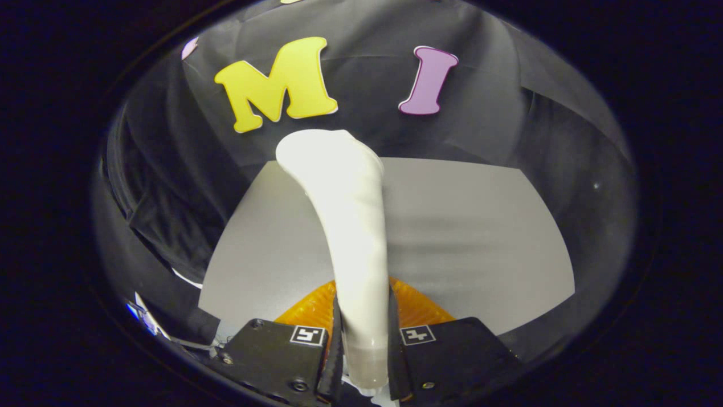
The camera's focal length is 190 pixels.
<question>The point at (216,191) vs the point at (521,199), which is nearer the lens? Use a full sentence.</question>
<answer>In the depth comparison of the point at (216,191) and the point at (521,199), the closer one is the point at (216,191).</answer>
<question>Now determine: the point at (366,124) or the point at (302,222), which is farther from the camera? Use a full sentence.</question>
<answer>Of the point at (366,124) and the point at (302,222), the more remote from the camera is the point at (366,124).</answer>
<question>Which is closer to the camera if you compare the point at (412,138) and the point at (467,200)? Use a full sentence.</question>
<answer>From the camera's viewpoint, the closer of the point at (412,138) and the point at (467,200) is the point at (467,200).</answer>
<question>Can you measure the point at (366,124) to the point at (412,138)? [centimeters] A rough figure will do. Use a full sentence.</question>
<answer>The 3D distance between the point at (366,124) and the point at (412,138) comes to 17 cm.</answer>
